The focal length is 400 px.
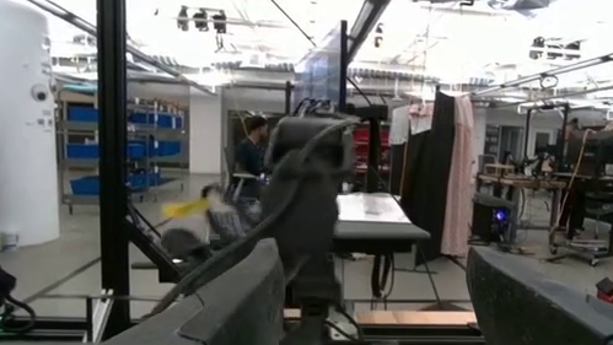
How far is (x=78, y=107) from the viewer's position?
423.6cm

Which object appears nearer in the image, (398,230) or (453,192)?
(398,230)

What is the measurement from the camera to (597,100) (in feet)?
14.455

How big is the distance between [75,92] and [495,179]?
181.15 inches

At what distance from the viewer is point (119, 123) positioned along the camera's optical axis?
69.5cm

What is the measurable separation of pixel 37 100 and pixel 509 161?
488.2 cm

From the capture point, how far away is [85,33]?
414.8 centimetres

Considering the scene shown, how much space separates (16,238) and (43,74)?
1.471 metres

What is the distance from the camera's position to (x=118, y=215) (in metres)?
0.707

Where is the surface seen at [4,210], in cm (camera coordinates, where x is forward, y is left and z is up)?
(365.5, 259.8, -33.6)

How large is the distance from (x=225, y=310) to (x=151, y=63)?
4.925m

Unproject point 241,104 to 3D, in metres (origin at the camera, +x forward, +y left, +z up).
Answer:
(4.753, 0.738, 0.777)

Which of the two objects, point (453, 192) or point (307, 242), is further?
point (453, 192)

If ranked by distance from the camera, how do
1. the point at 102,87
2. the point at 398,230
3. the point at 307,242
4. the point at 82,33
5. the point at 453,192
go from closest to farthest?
the point at 307,242 < the point at 102,87 < the point at 398,230 < the point at 453,192 < the point at 82,33

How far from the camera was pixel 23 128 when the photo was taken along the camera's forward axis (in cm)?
367.3

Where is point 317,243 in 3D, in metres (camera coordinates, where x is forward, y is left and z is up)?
(0.304, -0.009, -0.055)

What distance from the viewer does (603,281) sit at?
92.92 inches

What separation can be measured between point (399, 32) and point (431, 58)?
1.485 ft

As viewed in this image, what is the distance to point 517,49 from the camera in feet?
14.034

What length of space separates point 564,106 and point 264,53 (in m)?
3.510

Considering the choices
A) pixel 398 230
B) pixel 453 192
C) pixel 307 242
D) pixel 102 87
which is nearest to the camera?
pixel 307 242

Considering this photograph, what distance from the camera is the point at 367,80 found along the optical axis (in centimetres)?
448.1

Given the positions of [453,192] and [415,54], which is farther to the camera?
[415,54]
